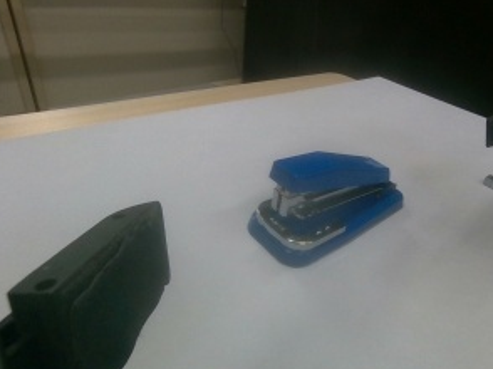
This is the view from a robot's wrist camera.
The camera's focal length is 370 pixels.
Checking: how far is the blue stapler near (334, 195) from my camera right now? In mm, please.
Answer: 265 mm.
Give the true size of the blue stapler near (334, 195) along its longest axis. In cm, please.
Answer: 10.9 cm.
